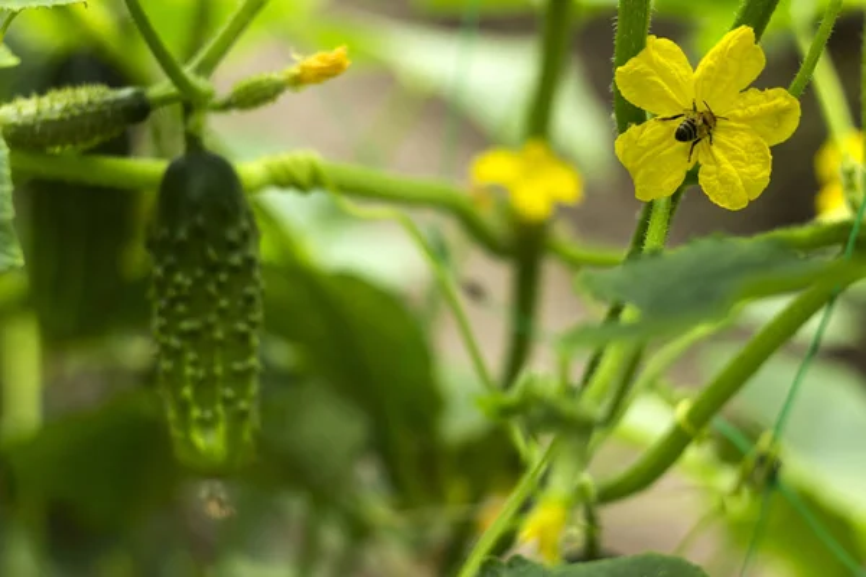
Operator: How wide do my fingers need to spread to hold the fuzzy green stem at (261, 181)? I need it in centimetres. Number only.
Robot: 1.0
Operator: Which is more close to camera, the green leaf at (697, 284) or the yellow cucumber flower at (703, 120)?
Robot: green leaf
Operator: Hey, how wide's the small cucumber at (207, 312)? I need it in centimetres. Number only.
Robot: 3.0
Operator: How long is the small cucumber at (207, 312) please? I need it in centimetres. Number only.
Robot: 9.0
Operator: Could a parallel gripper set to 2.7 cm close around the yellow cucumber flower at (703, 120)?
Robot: no
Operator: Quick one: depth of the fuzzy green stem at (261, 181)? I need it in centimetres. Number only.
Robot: 49.2
